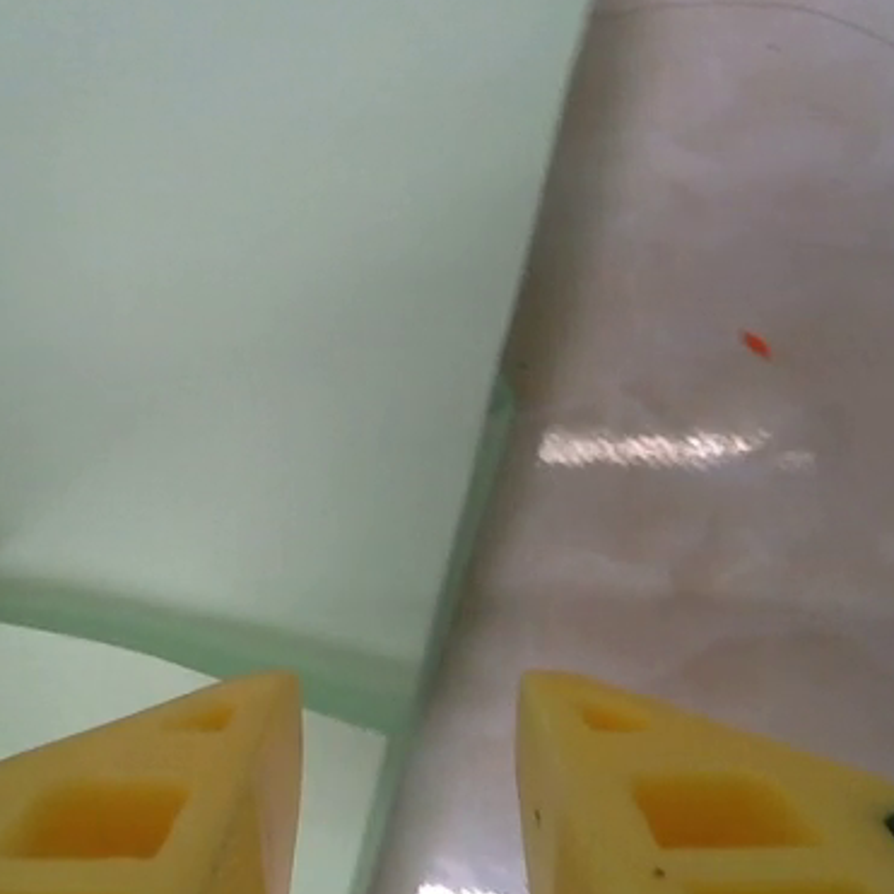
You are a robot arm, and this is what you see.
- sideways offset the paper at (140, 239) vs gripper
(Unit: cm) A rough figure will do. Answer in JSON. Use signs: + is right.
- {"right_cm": -3}
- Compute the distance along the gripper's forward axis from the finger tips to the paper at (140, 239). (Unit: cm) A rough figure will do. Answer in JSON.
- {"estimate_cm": 5}
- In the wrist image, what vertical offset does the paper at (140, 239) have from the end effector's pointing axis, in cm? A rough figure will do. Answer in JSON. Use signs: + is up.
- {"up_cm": 3}
